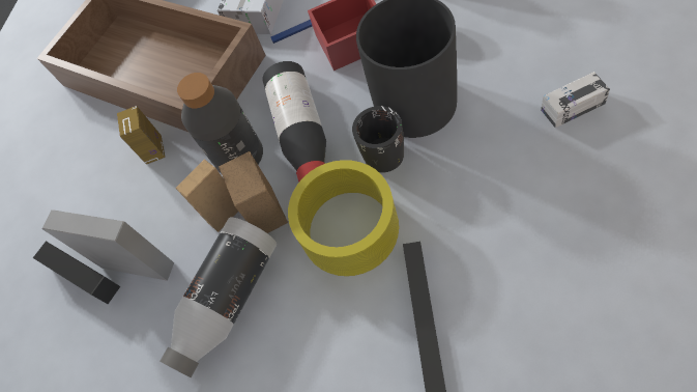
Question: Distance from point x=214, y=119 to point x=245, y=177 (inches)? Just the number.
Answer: 2.4

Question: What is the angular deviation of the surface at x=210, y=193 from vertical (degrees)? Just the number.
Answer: 0

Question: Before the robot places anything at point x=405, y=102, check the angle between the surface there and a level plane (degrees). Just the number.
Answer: 89

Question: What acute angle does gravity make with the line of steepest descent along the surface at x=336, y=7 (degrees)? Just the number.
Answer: 0

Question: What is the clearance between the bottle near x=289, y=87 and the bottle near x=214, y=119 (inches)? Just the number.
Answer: 0.8

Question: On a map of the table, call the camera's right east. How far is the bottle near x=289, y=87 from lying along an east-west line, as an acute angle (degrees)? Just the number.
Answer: 74

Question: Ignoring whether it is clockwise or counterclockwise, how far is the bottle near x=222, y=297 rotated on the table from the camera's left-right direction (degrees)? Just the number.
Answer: 64

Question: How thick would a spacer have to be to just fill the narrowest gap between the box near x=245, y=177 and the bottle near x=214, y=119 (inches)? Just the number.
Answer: 1.1

